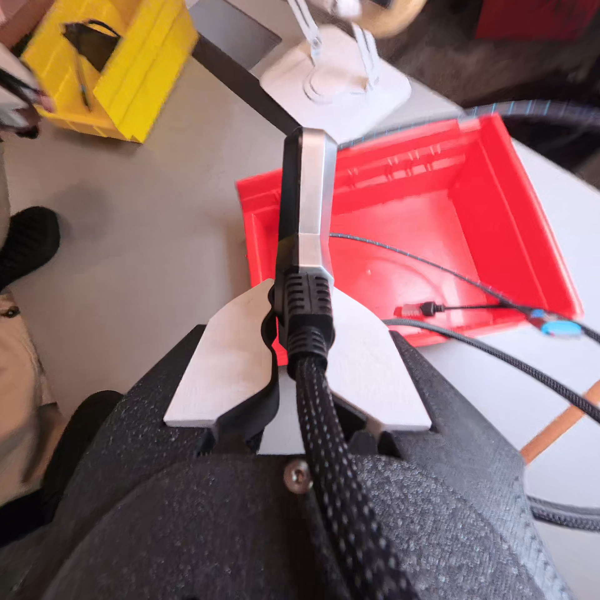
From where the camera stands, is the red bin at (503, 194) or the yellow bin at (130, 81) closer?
the red bin
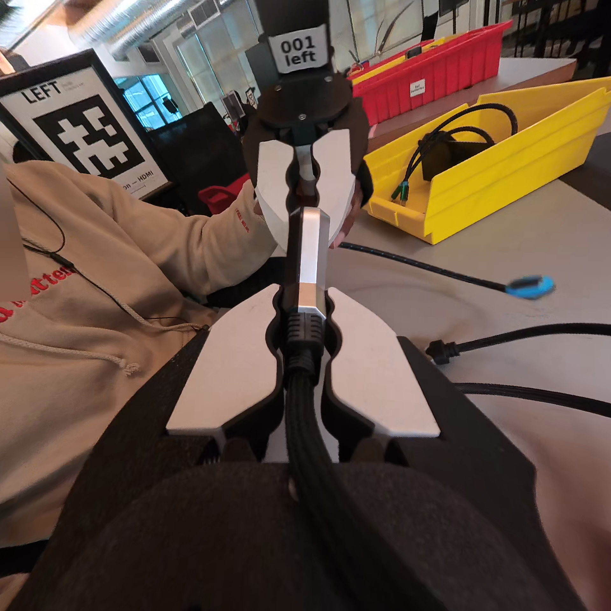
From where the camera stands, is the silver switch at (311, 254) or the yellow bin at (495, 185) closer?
the silver switch
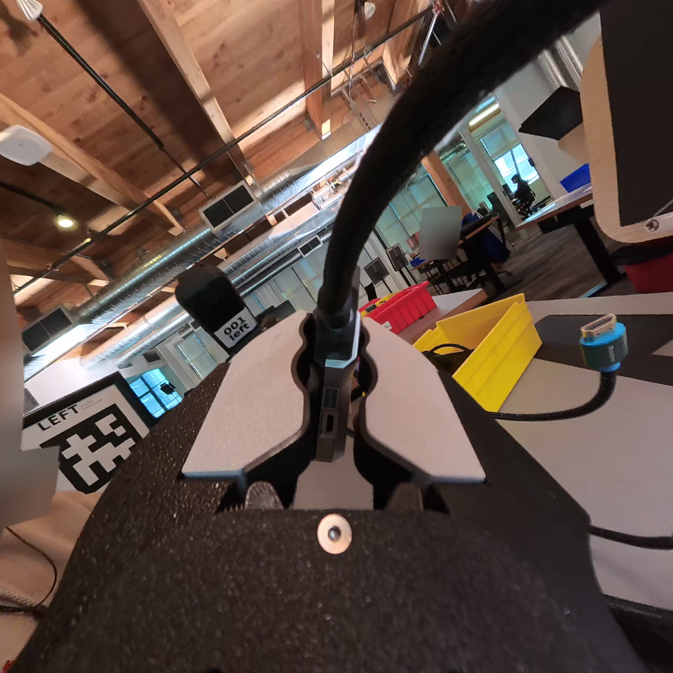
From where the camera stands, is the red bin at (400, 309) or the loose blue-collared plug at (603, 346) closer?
the loose blue-collared plug
